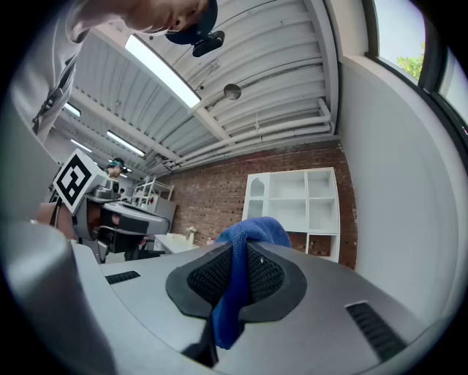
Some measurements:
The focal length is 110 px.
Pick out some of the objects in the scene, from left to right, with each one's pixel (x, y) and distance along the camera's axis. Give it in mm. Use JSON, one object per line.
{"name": "white storage rack", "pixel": [143, 192], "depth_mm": 3046}
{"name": "white shelf unit", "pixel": [146, 196], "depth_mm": 2763}
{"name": "white table", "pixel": [162, 242], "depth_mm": 1433}
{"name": "white shelf unit", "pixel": [306, 201], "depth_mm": 960}

